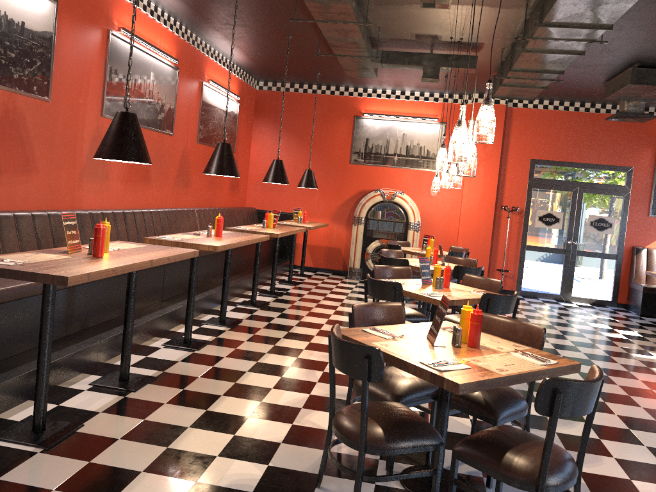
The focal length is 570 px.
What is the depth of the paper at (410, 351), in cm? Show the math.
Endpoints: (373, 344), (452, 348)
True size ≈ 40.7 cm
Size in pixels = sqrt((452 - 373)^2 + (348 - 344)^2) = 79 px
Distance = focal length * true size / size in pixels = 570 * 40.7 / 79 = 293.7 cm
